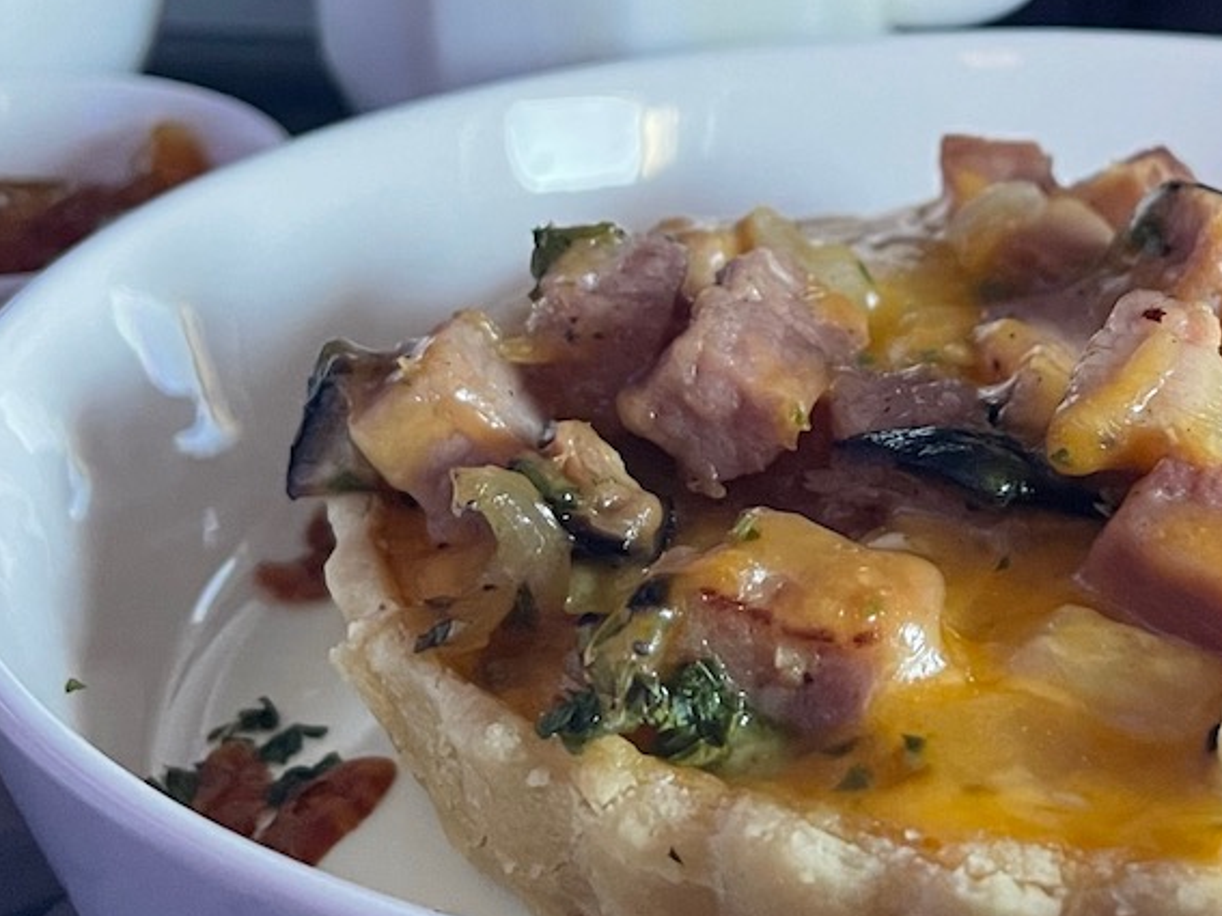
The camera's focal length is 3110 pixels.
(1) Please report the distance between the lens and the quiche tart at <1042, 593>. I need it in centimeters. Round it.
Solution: 26 cm
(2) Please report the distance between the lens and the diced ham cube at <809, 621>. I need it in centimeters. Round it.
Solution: 24 cm
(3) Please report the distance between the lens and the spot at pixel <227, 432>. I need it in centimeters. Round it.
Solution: 32 cm
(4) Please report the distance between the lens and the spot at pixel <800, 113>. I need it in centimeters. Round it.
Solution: 35 cm
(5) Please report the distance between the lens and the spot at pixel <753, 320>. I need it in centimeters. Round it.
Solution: 28 cm
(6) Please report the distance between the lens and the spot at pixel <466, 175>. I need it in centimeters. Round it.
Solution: 34 cm
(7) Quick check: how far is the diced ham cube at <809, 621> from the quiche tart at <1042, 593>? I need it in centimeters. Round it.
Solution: 2 cm
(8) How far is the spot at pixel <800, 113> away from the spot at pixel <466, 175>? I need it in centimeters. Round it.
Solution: 4 cm
